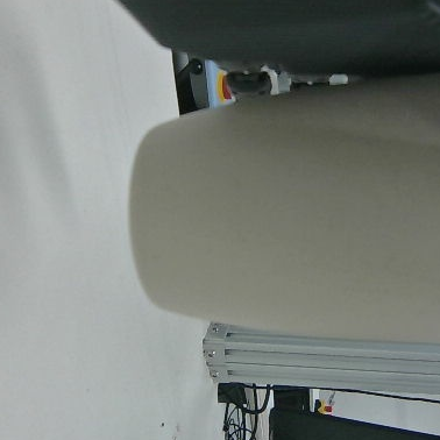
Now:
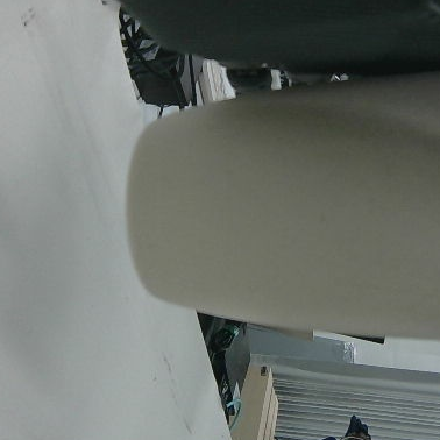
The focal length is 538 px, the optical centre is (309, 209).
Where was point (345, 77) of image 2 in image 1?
moved
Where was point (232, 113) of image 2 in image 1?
moved
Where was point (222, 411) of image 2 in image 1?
out of view
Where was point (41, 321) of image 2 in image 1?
out of view
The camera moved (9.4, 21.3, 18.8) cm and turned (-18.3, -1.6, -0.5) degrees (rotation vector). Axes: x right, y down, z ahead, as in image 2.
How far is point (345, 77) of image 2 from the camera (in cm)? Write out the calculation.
Same point in image 1: it moved, so can't triangulate
Estimated depth ≈ 12.1 cm
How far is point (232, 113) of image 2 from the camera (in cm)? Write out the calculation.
Same point in image 1: it moved, so can't triangulate
Estimated depth ≈ 12.6 cm
